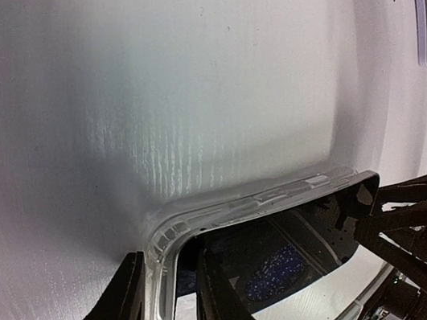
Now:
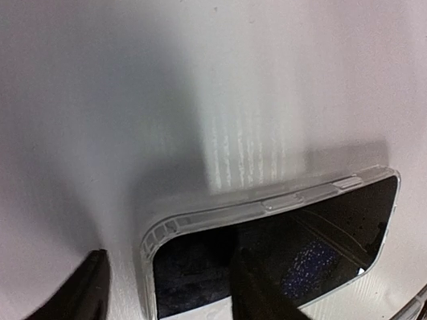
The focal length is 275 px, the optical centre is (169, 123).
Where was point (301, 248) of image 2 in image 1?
[274, 253]
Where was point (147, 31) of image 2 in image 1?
[169, 40]
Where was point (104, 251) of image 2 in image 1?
on the gripper
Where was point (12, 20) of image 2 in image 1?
[28, 2]
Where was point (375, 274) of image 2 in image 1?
[325, 278]
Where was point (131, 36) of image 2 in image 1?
[153, 43]
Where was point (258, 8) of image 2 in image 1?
[262, 33]
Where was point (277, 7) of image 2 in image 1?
[276, 35]
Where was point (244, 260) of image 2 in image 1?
on the gripper
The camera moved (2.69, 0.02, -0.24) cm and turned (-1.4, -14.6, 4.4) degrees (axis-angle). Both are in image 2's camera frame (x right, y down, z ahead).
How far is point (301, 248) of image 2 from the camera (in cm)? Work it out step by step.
In image 1: (274, 253)
Lens distortion: too large to triangulate
Depth: about 10.9 cm
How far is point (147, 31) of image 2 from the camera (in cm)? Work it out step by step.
In image 1: (169, 40)
Lens distortion: small
With the camera's turn undone = (169, 40) rotated by (1.4, 14.6, -4.4) degrees = (234, 27)
Shift in x = 234 - 147 = 87 px
Pixels from centre = 234 - 169 = 65 px
Depth = (focal length * move right - pixels from centre * move ahead) / shift = (275 * 2.69 - 65 * (-0.24)) / 87 = (739.75 - (-15.6)) / 87 = 755.35 / 87 = 8.7 cm
